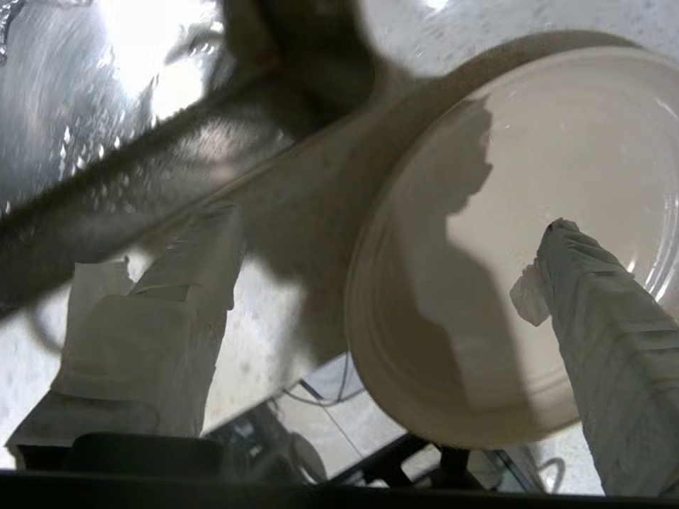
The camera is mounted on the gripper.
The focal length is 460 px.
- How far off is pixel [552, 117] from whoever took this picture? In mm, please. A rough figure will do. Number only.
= 195
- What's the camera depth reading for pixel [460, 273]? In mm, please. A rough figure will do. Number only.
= 218
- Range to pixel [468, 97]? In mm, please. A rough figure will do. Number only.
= 181
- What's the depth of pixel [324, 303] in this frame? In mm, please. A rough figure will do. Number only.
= 214
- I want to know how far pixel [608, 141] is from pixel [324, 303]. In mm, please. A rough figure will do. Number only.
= 150
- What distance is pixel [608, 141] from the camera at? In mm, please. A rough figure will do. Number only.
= 205
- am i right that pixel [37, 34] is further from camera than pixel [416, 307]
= yes
